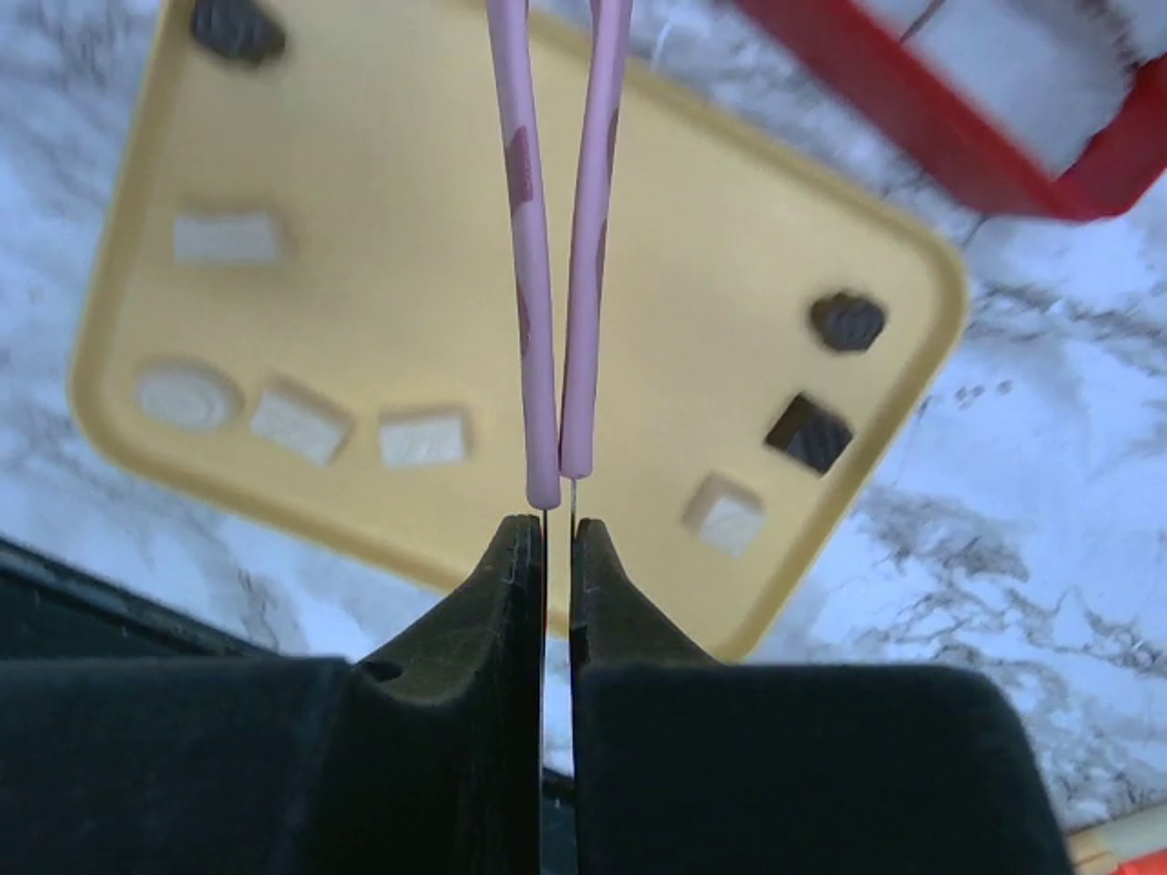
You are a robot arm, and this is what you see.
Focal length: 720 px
If this photo were flipped horizontally, which side would the red box at (845, 46) be on, right or left?
A: right
B: left
B: left
Taking x to grow rightward, would the offset dx = x_centre - x_object for the yellow tray at (361, 137) be positive or negative?
A: negative
B: positive
B: positive
